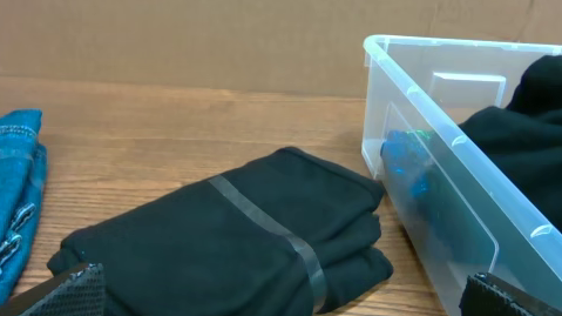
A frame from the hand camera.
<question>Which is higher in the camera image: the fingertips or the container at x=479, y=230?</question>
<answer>the container at x=479, y=230</answer>
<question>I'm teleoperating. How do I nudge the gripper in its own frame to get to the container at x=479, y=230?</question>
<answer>11.8cm right, then 7.3cm down, then 11.6cm forward</answer>
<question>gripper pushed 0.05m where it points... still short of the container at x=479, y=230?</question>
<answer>yes</answer>
